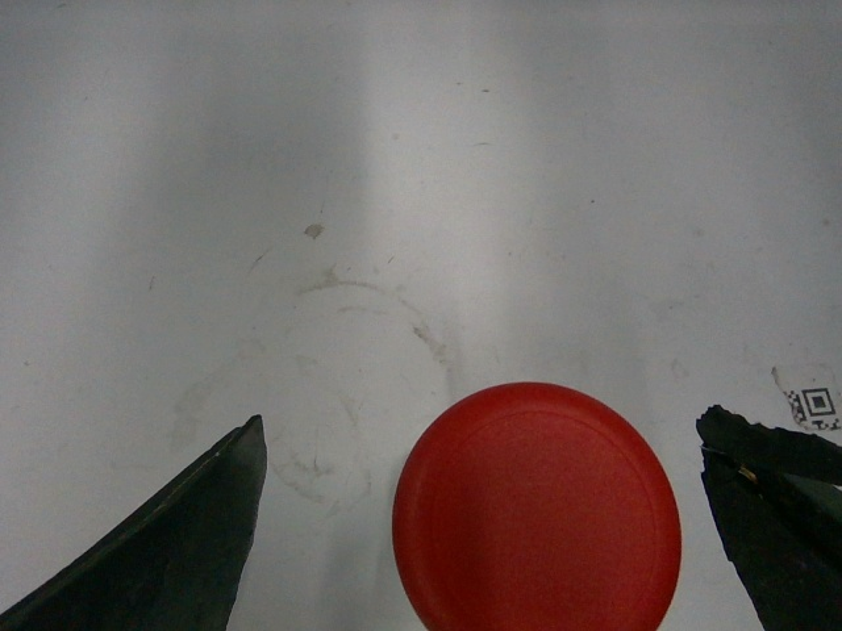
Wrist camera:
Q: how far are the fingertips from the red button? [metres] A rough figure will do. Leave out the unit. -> 0.03
